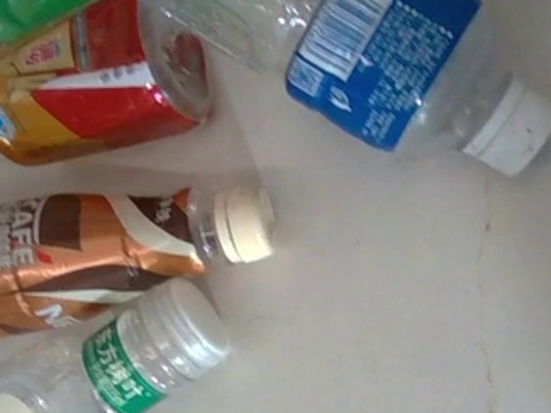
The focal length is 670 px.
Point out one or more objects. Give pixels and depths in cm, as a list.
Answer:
- blue-labelled bottle (345,21): 22.0 cm
- green-capped bottle (99,385): 26.0 cm
- brown-labelled bottle (58,268): 26.6 cm

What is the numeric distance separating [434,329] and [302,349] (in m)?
0.06

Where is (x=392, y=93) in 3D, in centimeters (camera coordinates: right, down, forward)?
(3.8, -3.7, 22.1)

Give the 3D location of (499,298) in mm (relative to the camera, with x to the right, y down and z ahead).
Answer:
(85, 35, 251)

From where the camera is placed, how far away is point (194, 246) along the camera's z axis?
26.5 centimetres

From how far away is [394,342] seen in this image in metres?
0.26

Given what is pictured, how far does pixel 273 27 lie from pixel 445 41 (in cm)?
5.6

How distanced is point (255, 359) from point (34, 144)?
0.13 meters

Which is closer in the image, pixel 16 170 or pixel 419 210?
pixel 419 210

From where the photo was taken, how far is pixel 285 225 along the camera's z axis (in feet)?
0.94

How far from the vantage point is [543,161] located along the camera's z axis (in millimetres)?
254

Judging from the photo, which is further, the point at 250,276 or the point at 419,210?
the point at 250,276

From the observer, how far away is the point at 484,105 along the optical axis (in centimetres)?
23.2

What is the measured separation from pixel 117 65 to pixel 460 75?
12.9 centimetres

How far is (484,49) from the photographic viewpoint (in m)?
0.23

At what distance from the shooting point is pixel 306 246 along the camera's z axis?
0.927 ft

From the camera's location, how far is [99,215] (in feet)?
0.89

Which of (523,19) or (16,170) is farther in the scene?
(16,170)
